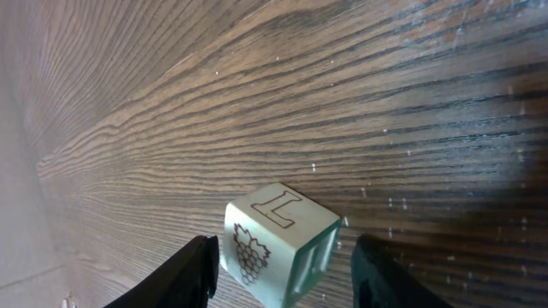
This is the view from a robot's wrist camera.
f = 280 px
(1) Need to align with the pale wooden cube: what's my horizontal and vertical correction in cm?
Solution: 0.3cm to the right, 1.2cm up
